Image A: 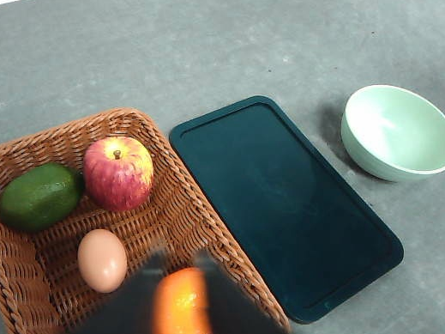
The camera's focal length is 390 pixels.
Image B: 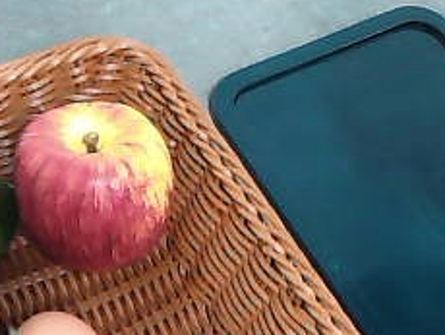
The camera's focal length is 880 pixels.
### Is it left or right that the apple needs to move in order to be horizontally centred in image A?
right

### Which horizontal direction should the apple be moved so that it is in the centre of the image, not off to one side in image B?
right

